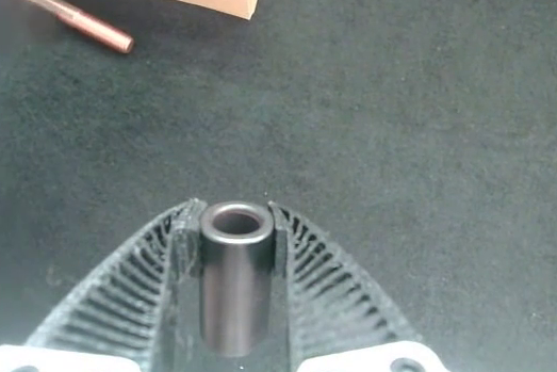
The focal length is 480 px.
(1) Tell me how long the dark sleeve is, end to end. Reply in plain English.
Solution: Looks like 43 mm.
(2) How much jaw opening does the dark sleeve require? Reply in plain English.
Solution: Something like 19 mm.
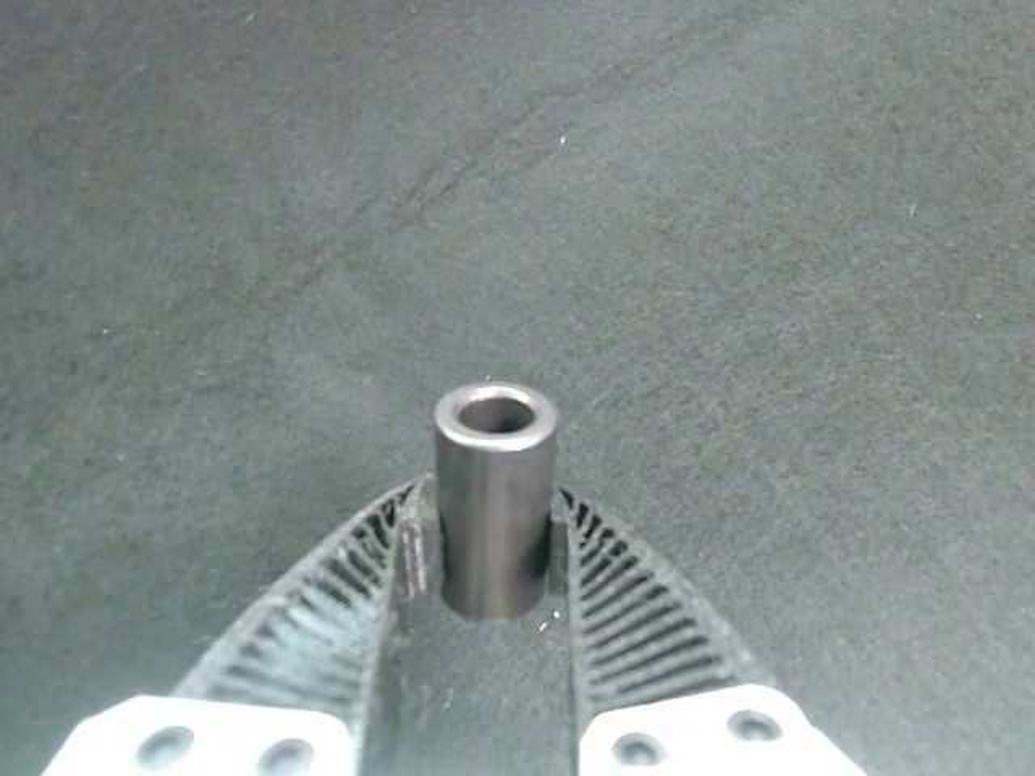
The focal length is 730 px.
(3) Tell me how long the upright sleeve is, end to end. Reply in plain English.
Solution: Looks like 40 mm.
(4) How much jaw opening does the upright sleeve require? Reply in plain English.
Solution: Something like 18 mm.
